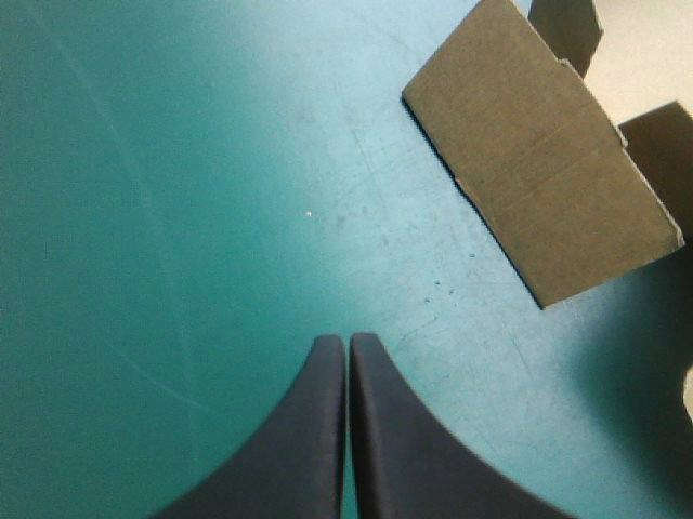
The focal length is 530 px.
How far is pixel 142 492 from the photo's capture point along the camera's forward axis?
0.341 meters

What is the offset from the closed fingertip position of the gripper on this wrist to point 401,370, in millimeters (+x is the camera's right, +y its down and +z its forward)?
(37, 57, 226)

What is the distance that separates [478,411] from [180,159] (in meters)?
0.263

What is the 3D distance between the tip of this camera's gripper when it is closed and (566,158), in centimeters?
22.6

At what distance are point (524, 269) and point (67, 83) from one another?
351 millimetres

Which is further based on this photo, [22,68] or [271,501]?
[22,68]

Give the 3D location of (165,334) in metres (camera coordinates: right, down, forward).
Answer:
(-0.118, 0.068, 0.359)

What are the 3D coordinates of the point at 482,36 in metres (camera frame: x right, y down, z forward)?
(0.080, -0.113, 0.309)

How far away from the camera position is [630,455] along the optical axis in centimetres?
32.9

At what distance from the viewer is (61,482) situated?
1.131 feet

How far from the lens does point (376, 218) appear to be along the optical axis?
14.41 inches

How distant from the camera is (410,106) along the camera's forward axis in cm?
37.8

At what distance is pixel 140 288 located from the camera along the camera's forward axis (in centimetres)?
36.6

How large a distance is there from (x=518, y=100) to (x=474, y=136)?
0.041m

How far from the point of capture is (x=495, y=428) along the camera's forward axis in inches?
13.26

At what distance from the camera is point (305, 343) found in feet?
1.159

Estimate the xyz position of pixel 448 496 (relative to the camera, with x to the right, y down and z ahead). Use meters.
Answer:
(0.012, 0.030, 0.061)

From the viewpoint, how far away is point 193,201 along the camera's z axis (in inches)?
14.78

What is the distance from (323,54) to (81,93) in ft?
0.588

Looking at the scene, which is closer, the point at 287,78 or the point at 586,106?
the point at 586,106

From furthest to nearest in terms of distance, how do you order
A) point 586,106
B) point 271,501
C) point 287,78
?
point 287,78 → point 586,106 → point 271,501

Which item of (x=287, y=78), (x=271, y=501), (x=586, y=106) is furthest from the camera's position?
(x=287, y=78)

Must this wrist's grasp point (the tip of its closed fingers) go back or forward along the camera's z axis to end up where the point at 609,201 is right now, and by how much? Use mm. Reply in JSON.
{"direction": "forward", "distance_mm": 164}

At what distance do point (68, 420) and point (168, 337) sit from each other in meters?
0.081

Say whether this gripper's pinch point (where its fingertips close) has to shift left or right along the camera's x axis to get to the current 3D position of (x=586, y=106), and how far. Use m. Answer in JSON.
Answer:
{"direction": "right", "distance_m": 0.124}

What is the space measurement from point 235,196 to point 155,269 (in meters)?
0.074
